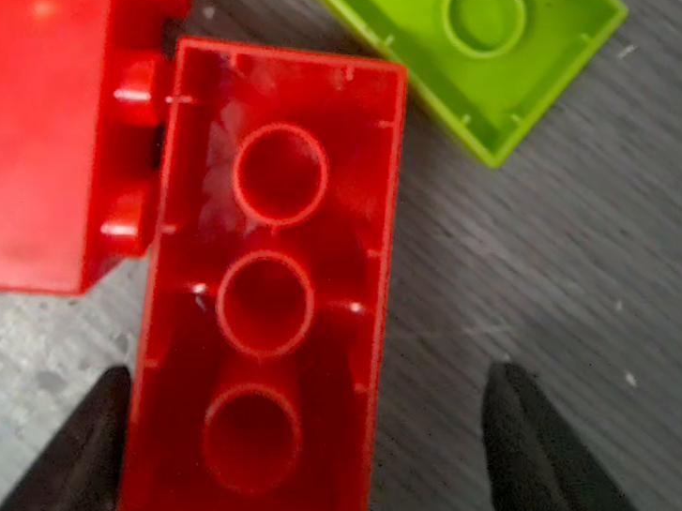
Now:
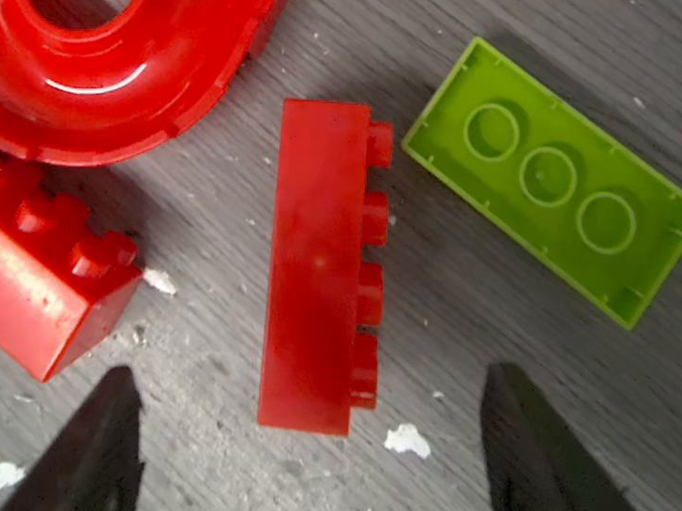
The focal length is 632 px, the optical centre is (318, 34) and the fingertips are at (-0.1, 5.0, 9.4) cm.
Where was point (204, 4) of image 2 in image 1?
out of view
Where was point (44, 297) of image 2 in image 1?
out of view
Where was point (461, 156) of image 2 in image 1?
out of view
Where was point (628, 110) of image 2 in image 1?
out of view
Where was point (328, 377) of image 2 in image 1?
[54, 195]
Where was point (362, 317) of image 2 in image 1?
[118, 104]
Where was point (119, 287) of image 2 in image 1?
out of view
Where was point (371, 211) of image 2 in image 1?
out of view
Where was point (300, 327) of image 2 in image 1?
[5, 112]
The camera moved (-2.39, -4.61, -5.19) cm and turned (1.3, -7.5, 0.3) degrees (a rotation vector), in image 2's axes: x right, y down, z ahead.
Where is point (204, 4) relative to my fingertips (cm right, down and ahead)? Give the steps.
Same point in image 1: out of view, so can't triangulate
Estimated depth: about 16.1 cm
Right of the camera = (x - centre x) * depth / focal length = (204 - 318) * 16.1 / 632 = -2.9 cm
Down from the camera = (y - centre y) * depth / focal length = (4 - 34) * 16.1 / 632 = -0.8 cm
From the fingertips = (right, down, depth) - fingertips = (-2.9, -0.8, 16.1) - (-0.1, 5.0, 9.4) = (-2.8, -5.8, 6.7) cm
Between the fingers? no
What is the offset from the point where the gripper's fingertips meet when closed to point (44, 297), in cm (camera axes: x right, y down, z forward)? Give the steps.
Same point in image 1: out of view, so can't triangulate
Estimated depth: about 13.8 cm
Right of the camera: about -6.0 cm
Down from the camera: about 5.4 cm
From the fingertips = (right, down, depth) - fingertips = (-6.0, 5.4, 13.8) - (-0.1, 5.0, 9.4) = (-5.9, 0.4, 4.4) cm
Between the fingers? no
